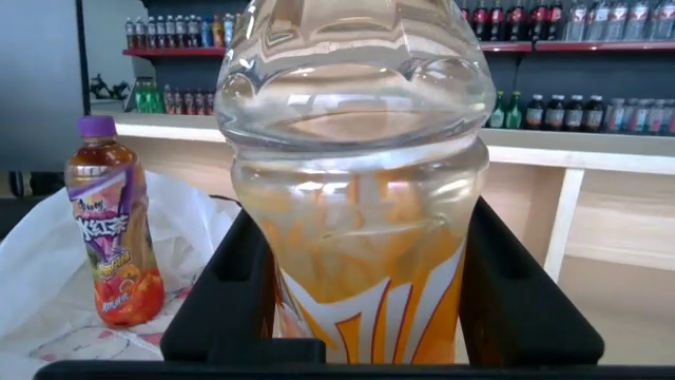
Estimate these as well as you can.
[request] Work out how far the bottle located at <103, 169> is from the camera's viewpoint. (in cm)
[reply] Approximately 31.3 centimetres.
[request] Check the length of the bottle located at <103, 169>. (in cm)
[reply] 21.7 centimetres or so.
